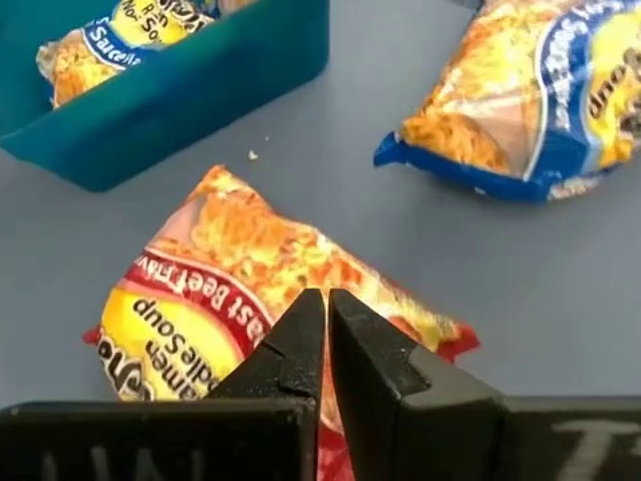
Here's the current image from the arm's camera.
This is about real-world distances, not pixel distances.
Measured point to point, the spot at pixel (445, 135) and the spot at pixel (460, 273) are 0.06 meters apart.
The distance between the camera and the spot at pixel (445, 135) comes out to 0.18 meters.
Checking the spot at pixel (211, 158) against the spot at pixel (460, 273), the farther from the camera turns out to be the spot at pixel (211, 158).
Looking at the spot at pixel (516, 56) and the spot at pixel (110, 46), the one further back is the spot at pixel (110, 46).
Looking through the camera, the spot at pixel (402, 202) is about 0.22 meters away.
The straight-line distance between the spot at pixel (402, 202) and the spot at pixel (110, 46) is 0.18 meters.
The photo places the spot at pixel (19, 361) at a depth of 0.21 meters.
